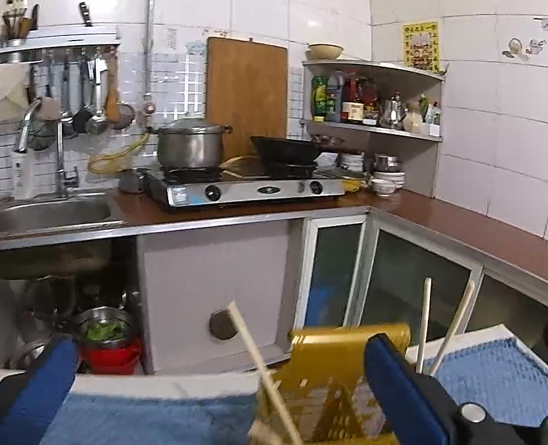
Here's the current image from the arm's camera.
How far into the scene is the surface at (460, 282), counting from the camera (metres)?

approximately 1.05 m

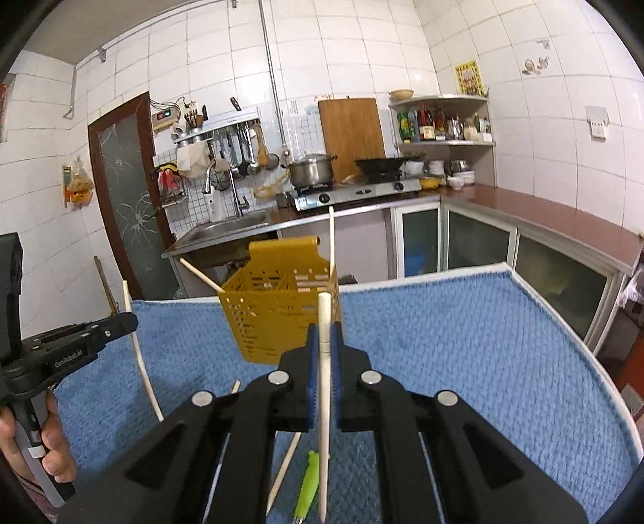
How far into the scene is the surface at (262, 273), counting from the camera (metres)?

approximately 0.37 m

